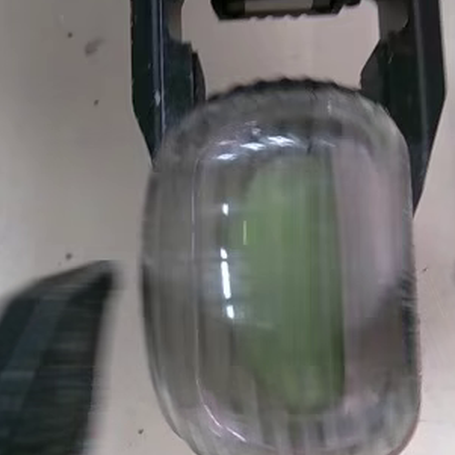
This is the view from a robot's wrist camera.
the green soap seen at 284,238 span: 4 cm
